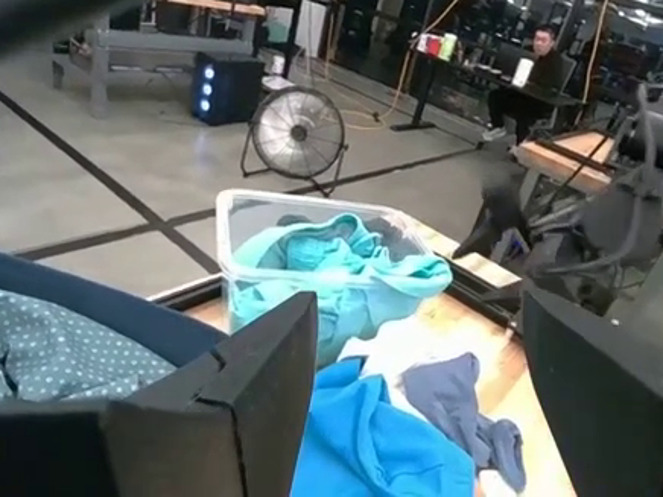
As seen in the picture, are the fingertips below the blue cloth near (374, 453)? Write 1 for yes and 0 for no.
0

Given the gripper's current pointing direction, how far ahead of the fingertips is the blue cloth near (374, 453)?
around 27.9 centimetres

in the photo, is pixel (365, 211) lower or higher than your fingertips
higher

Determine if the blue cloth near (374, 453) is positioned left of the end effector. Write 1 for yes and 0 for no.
1

